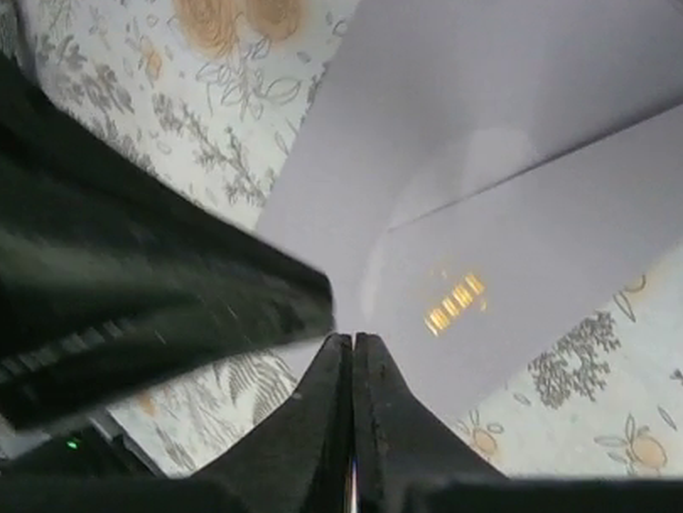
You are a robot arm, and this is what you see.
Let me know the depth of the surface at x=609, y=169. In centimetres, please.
I'd estimate 17.7 cm.
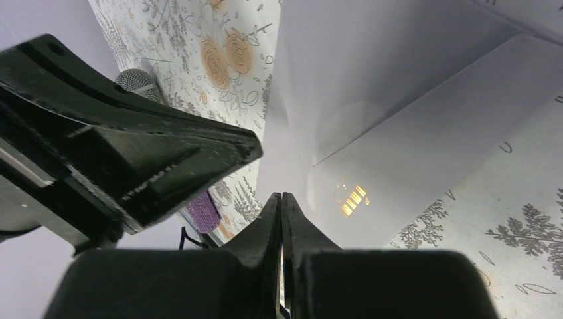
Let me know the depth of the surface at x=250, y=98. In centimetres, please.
I'd estimate 20.5 cm.
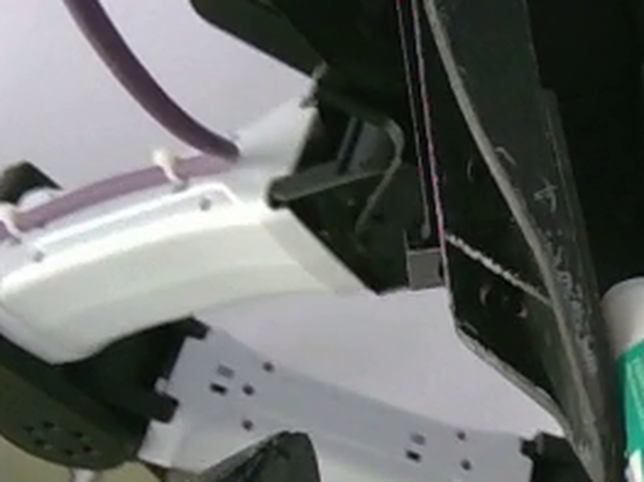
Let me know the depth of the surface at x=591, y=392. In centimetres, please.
I'd estimate 17.6 cm.
